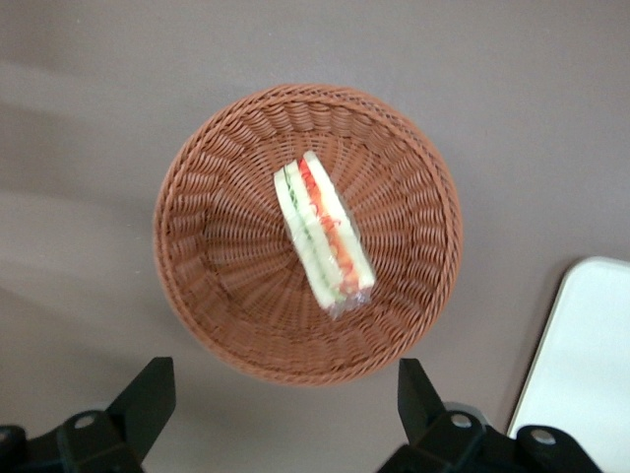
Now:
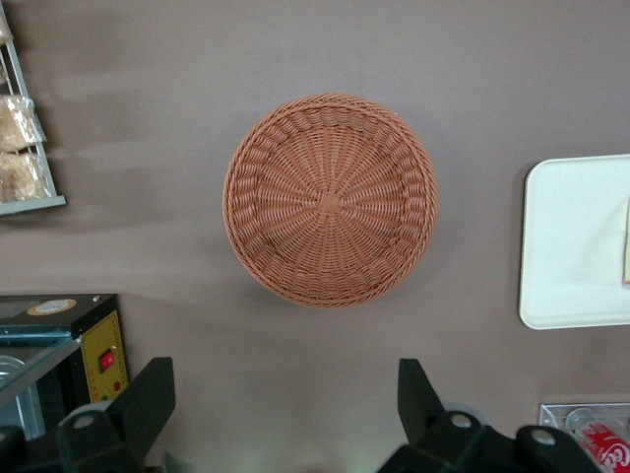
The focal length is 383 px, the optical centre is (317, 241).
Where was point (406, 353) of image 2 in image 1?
[354, 451]
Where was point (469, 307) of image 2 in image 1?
hidden
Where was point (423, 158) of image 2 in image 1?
[454, 216]
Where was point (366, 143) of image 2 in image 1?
[381, 173]
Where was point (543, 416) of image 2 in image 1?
out of view
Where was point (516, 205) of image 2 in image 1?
[542, 303]
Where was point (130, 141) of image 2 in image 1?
[48, 71]
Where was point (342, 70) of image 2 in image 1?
[375, 65]
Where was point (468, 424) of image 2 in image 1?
on the gripper
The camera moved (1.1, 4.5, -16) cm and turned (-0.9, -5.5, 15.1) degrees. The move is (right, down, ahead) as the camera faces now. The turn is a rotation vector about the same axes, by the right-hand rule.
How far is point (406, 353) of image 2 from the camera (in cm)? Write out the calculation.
Same point in image 1: (354, 451)
Lens distortion: small
Without the rotation = (354, 451) rotated by (0.9, 5.5, -15.1) degrees = (444, 426)
Disparity in y = 426 − 353 = 73 px
Pixels from centre = 426 − 241 = 185 px
Depth = (focal length × move down − pixels from centre × move ahead) ÷ disparity = (383 × 4.5 − 185 × (-16)) ÷ 73 = (1723.5 − (-2960)) ÷ 73 = 4683.5 ÷ 73 = 64.2 cm
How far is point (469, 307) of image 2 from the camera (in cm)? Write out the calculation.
Same point in image 1: hidden, so can't triangulate
Depth by eye ≈ 61.0 cm
